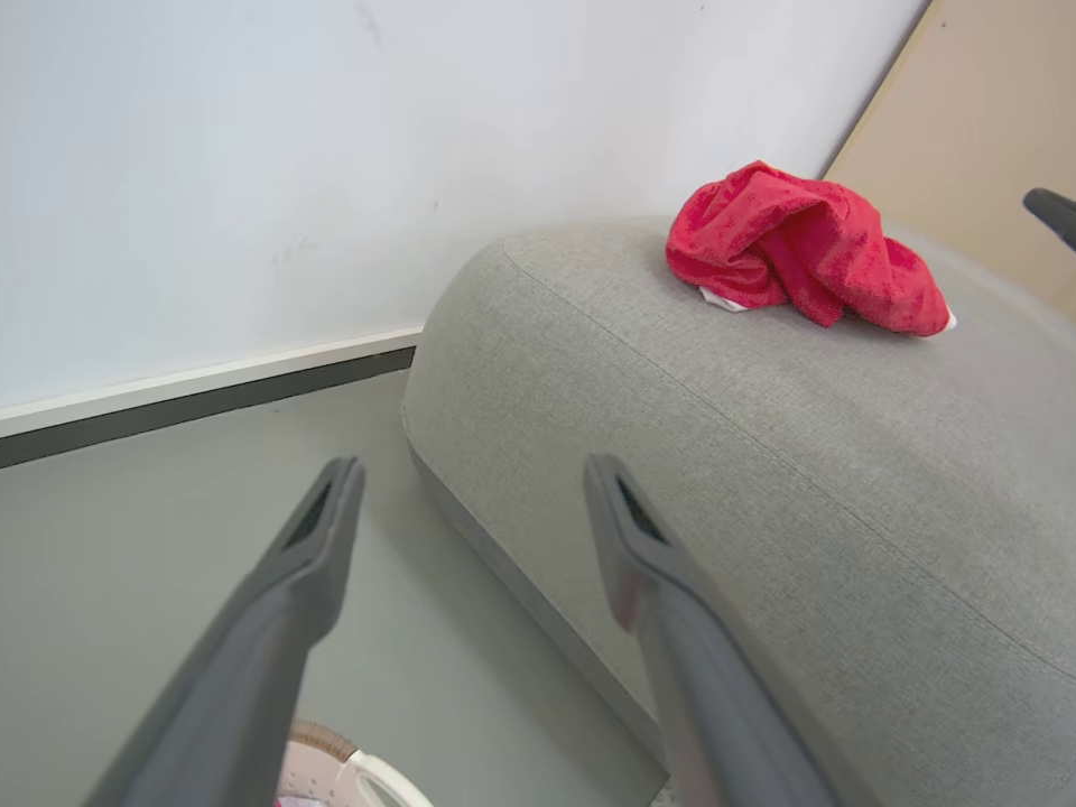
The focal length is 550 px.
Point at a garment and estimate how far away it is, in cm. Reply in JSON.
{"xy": [777, 242], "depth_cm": 39.4}
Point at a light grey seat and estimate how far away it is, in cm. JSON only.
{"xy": [877, 469], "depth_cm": 32.9}
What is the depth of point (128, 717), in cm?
41.8
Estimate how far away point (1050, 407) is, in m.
0.420
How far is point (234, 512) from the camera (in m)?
0.586
